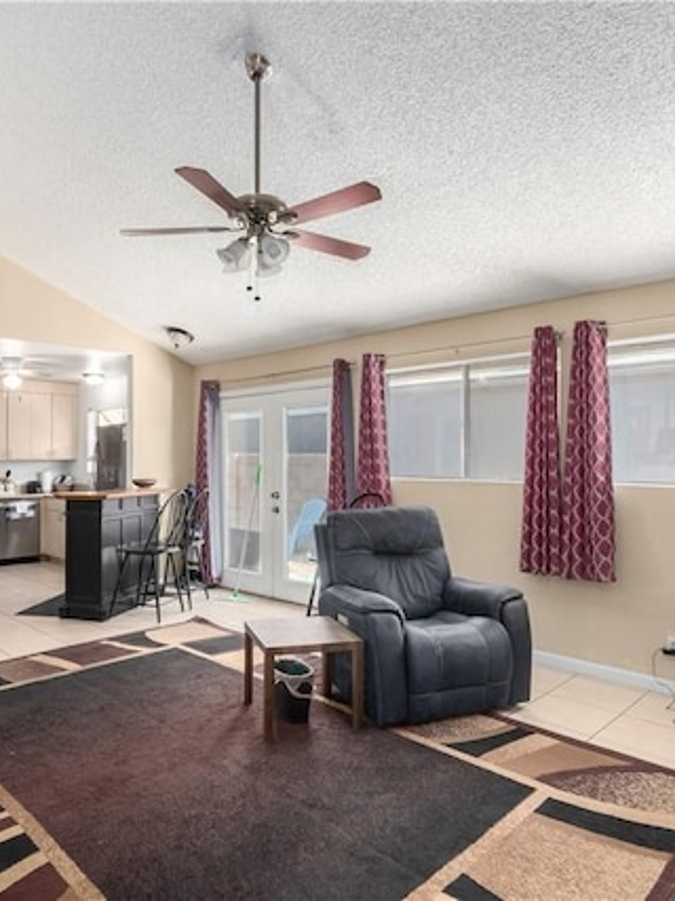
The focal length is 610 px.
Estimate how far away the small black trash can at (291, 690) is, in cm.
325.6
